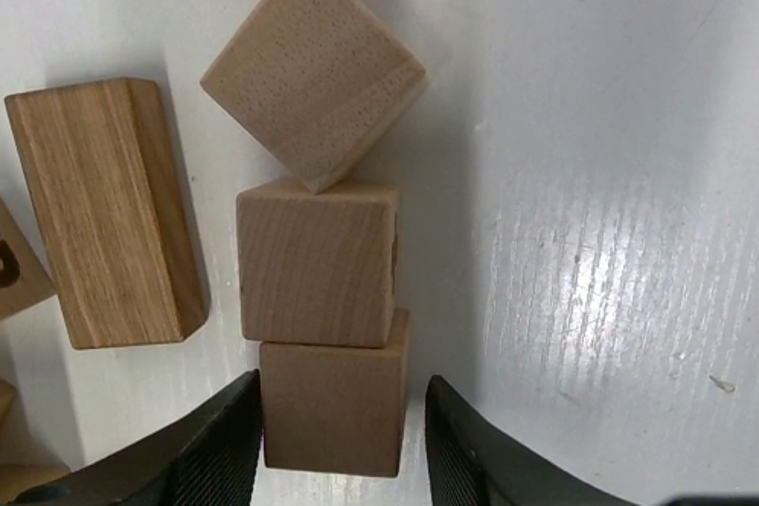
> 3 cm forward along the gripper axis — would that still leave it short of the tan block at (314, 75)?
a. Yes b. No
b.
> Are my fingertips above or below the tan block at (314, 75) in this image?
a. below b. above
a.
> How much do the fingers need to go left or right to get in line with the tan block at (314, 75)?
0.3 cm to the left
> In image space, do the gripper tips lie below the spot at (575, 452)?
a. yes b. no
b.
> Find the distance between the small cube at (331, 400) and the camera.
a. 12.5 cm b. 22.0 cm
a.
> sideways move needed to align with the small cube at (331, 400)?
0.1 cm to the left
